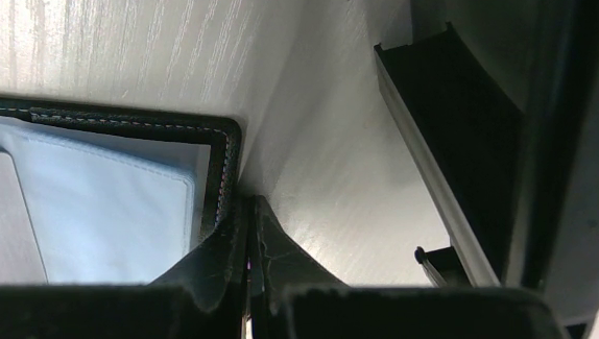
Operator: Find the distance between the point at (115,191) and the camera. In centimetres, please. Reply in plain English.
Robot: The point at (115,191) has a depth from the camera of 13 centimeters.
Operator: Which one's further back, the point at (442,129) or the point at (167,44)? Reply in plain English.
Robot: Measured from the camera, the farther of the point at (442,129) and the point at (167,44) is the point at (167,44).
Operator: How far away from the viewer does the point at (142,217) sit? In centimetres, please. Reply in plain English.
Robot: The depth of the point at (142,217) is 14 centimeters.
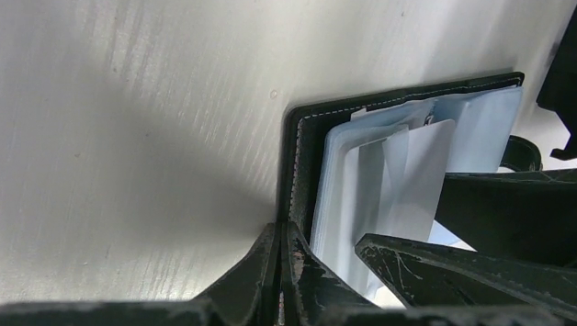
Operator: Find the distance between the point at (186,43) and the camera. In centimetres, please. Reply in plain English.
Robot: The point at (186,43) has a depth from the camera of 10 centimeters.
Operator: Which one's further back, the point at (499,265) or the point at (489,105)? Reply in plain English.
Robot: Measured from the camera, the farther of the point at (499,265) and the point at (489,105) is the point at (489,105).
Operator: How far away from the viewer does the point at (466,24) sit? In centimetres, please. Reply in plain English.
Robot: The depth of the point at (466,24) is 17 centimeters.
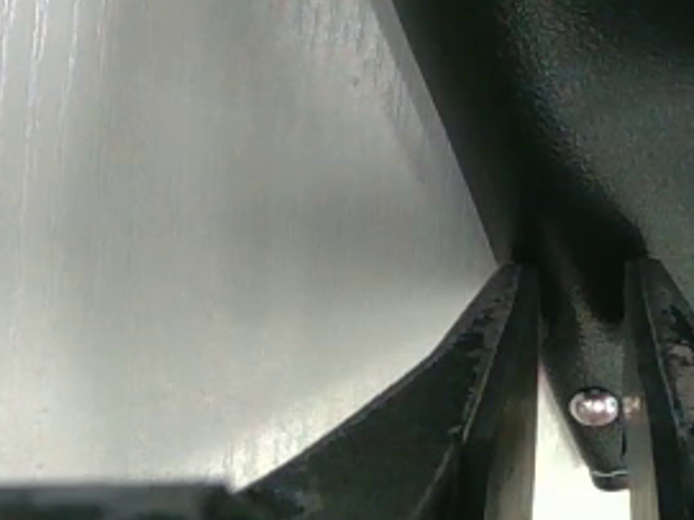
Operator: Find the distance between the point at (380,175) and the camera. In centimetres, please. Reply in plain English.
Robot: The point at (380,175) has a depth from the camera of 14 centimeters.
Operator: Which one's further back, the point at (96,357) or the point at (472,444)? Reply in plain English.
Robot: Measured from the camera, the farther of the point at (96,357) and the point at (472,444) is the point at (96,357).
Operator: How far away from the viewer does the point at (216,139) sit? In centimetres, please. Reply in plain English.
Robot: The depth of the point at (216,139) is 14 centimeters.
